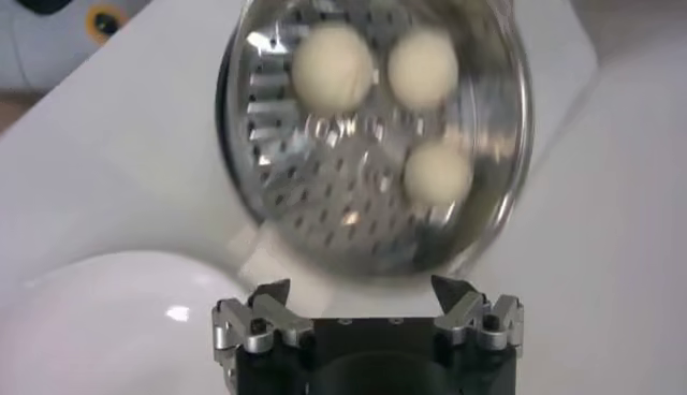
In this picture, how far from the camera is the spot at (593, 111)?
roughly 67.7 centimeters
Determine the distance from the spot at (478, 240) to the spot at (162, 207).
roughly 35.2 centimeters
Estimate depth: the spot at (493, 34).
roughly 34.8 centimeters
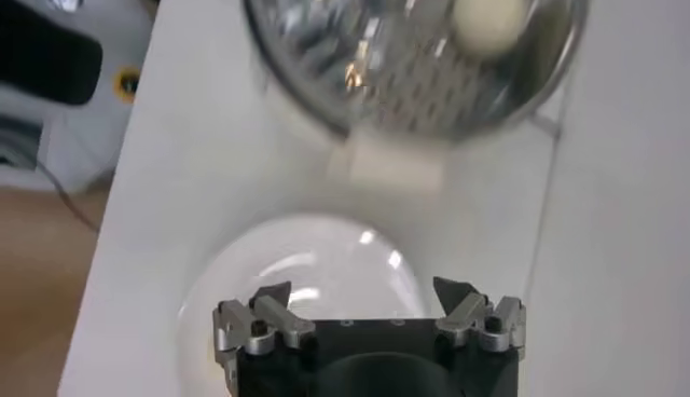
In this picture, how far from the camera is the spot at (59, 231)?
roughly 97.2 centimeters
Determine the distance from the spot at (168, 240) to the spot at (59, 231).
roughly 80.5 centimeters
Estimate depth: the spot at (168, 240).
roughly 41.9 centimeters
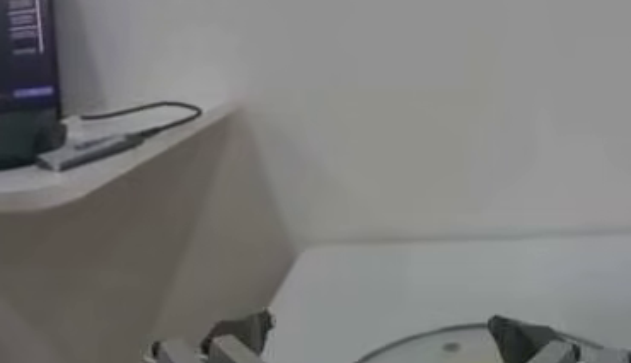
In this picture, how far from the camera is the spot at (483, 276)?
roughly 59.8 centimeters
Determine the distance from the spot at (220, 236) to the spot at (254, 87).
roughly 21.4 centimeters
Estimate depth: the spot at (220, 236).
roughly 79.2 centimeters
